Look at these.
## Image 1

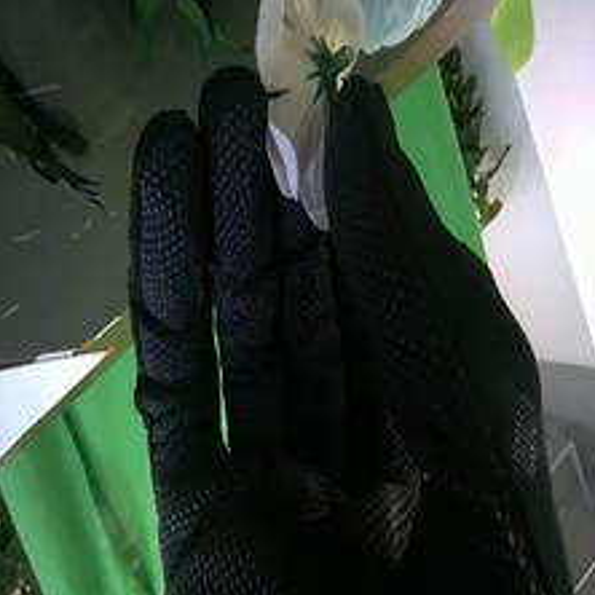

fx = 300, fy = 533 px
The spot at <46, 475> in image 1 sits 1.14 m from the camera.
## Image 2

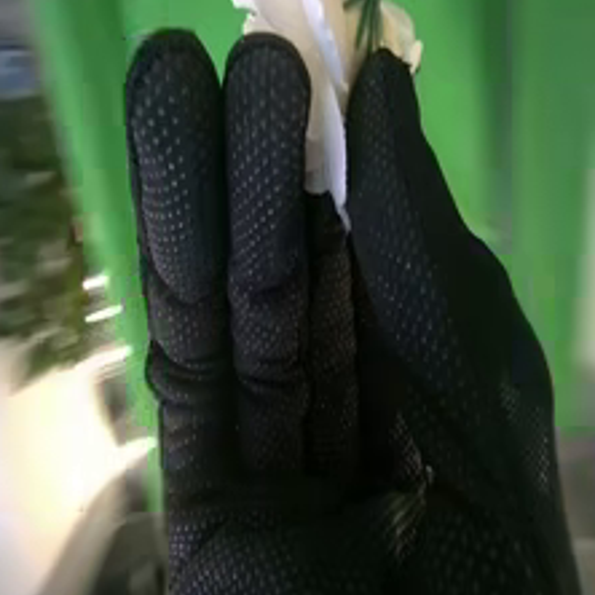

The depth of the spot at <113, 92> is 1.09 m.
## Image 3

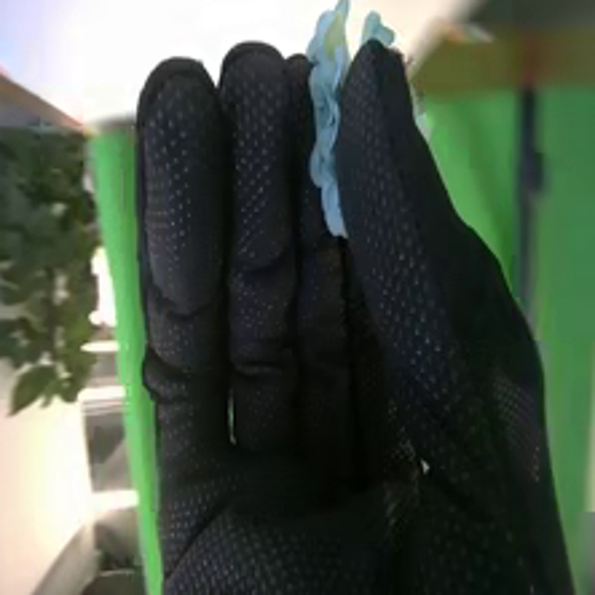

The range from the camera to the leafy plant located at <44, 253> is 2.30 m.
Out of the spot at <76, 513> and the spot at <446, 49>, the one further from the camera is the spot at <76, 513>.
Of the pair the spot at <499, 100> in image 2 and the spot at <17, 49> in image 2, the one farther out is the spot at <17, 49> in image 2.
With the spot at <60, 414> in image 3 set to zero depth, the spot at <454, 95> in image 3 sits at -2.43 m.
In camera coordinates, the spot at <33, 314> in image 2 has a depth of 2.37 m.
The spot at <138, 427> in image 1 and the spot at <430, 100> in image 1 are 1.41 m apart.
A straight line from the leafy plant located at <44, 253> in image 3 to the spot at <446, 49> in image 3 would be 2.91 m long.
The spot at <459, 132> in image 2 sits 1.16 m from the camera.
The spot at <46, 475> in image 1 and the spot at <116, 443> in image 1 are 0.24 m apart.
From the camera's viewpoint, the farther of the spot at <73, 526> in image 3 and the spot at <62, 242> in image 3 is the spot at <73, 526> in image 3.
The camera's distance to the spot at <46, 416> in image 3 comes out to 2.62 m.
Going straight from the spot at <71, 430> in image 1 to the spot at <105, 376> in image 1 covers 0.16 m.
